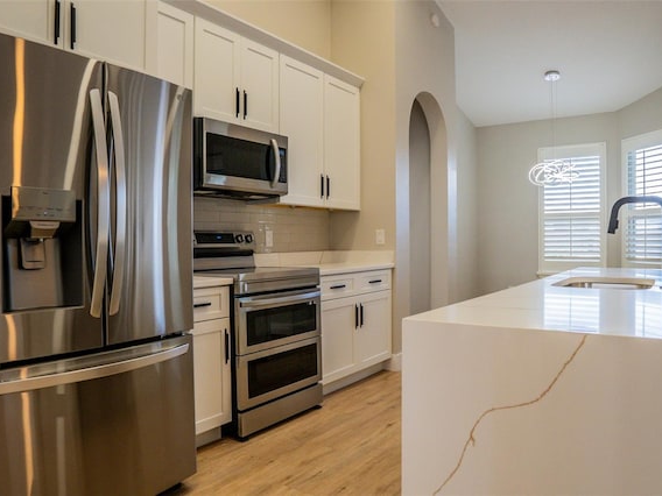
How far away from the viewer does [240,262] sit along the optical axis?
3255mm

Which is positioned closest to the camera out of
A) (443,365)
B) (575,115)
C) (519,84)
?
(443,365)

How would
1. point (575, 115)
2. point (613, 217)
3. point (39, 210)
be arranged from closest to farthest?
point (39, 210)
point (613, 217)
point (575, 115)

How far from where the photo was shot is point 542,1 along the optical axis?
13.9 ft

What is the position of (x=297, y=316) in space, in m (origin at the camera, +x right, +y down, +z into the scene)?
(-0.19, 0.40, 2.89)

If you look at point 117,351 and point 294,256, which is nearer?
point 117,351

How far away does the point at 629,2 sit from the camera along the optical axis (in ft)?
13.5

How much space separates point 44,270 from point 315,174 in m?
2.23

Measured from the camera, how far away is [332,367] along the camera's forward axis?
10.8 feet

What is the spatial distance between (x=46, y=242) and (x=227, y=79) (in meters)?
1.69

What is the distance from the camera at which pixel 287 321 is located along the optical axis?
2.82 metres

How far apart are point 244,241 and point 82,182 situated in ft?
5.43

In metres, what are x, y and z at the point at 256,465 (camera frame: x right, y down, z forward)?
(-0.34, 1.00, 2.27)

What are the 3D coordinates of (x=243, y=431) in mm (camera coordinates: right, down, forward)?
(-447, 935, 2521)

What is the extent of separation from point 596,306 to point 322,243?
3033 millimetres

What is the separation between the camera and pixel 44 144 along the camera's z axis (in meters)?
1.60

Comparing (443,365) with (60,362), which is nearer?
(443,365)

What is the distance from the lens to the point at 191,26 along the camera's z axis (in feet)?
9.03

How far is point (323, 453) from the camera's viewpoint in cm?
240

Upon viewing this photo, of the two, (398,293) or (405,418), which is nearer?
(405,418)

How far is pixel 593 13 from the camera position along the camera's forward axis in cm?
434

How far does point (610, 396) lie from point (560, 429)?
0.10 metres

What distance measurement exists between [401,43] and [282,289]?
2.39m
